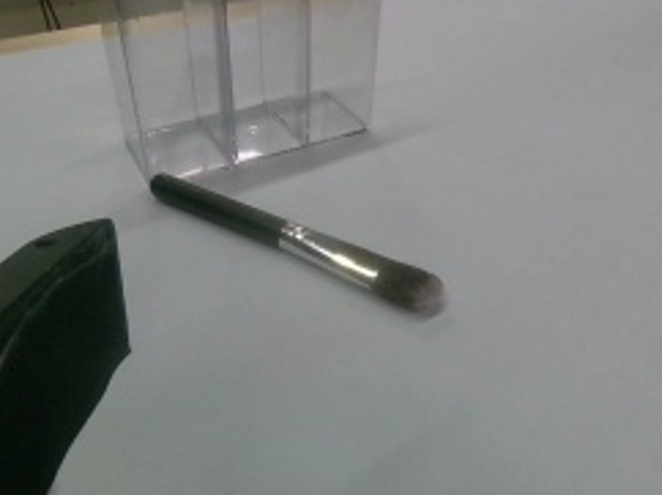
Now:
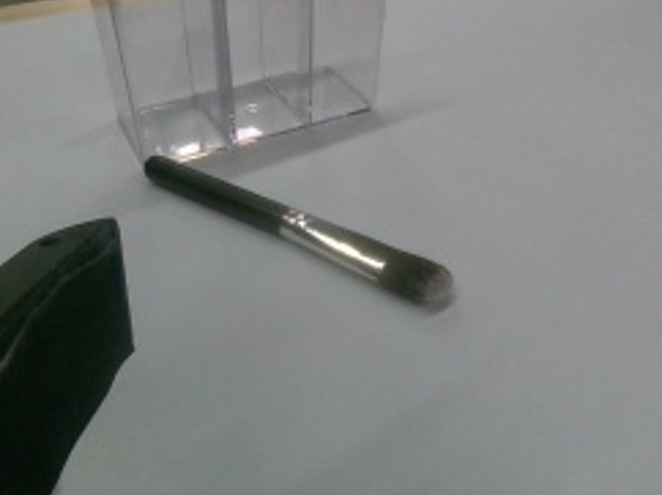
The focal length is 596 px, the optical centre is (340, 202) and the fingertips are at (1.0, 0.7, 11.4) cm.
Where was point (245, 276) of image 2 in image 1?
[245, 285]
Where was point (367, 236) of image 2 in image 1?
[362, 247]
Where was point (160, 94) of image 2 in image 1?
[165, 117]
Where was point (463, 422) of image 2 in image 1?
[454, 420]
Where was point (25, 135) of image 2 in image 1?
[36, 156]
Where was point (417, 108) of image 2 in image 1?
[411, 129]
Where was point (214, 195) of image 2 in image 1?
[217, 210]
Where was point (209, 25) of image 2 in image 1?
[212, 53]
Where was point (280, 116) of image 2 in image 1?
[280, 137]
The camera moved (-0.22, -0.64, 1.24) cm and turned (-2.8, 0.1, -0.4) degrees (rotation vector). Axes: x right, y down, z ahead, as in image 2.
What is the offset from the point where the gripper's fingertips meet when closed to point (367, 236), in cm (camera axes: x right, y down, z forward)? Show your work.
In image 1: (362, 247)
Lens distortion: small
Without the rotation = (362, 247) rotated by (2.8, -0.1, 0.4) degrees = (361, 218)
Disparity in y = 218 - 236 = -18 px
Pixels from centre = 218 - 202 = 16 px
Depth = (focal length * move down - pixels from centre * move ahead) / disparity = (596 * (-0.64) - 16 * 1.24) / (-18) = (-381.44 - 19.84) / (-18) = -401.28 / (-18) = 22.3 cm
Right of the camera = (x - centre x) * depth / focal length = (367 - 340) * 22.3 / 596 = 1.0 cm
Down from the camera = (y - centre y) * depth / focal length = (236 - 202) * 22.3 / 596 = 1.3 cm
Offset = (right, down, depth) - fingertips = (1.0, 1.3, 22.3) - (1.0, 0.7, 11.4) = (0.0, 0.6, 10.9) cm
Is that point where the fingertips would close? no
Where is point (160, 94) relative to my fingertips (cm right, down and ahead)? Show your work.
In image 1: (165, 117)
Lens distortion: small
Without the rotation = (165, 117) rotated by (2.8, -0.1, 0.4) degrees = (163, 86)
Disparity in y = 86 - 94 = -8 px, too small to triangulate
Estimated depth ~ 25.3 cm
Right of the camera = (x - centre x) * depth / focal length = (160 - 340) * 25.3 / 596 = -7.6 cm
Down from the camera = (y - centre y) * depth / focal length = (94 - 202) * 25.3 / 596 = -4.6 cm
Offset = (right, down, depth) - fingertips = (-7.6, -4.6, 25.3) - (1.0, 0.7, 11.4) = (-8.6, -5.3, 13.9) cm
Is that point where the fingertips would close? no
